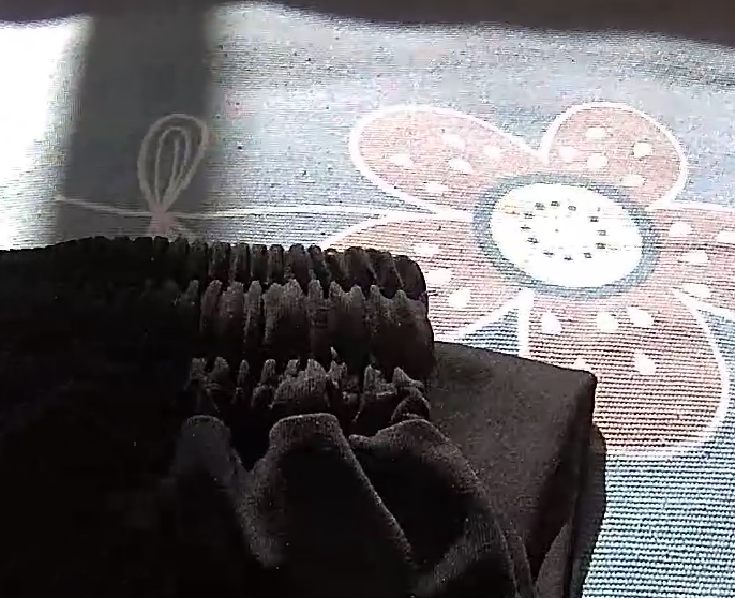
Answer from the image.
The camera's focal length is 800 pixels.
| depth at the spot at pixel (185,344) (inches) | 7 |
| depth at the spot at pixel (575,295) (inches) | 9 |
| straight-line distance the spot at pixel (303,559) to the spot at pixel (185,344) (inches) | 2 |
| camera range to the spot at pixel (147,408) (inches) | 6 |
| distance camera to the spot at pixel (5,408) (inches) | 6 |
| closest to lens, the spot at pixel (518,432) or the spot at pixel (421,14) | spot at pixel (518,432) |
